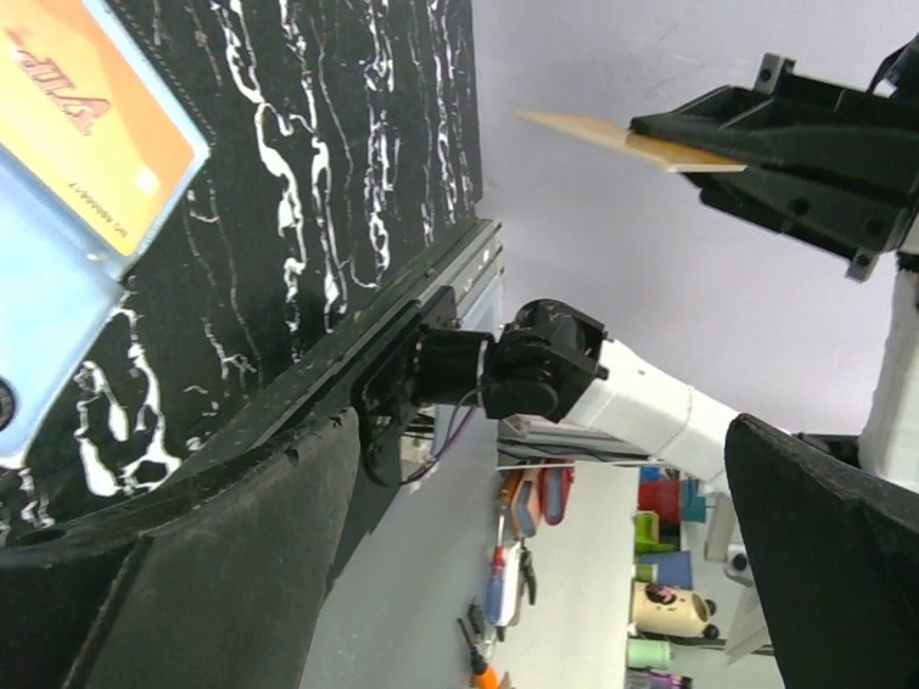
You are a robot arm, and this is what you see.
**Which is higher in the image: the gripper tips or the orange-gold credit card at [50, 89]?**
The orange-gold credit card at [50, 89]

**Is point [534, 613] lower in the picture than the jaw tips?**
Yes

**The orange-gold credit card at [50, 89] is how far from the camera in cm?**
Around 18.5 cm

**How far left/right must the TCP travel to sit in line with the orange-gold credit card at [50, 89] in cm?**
Left 14.8 cm

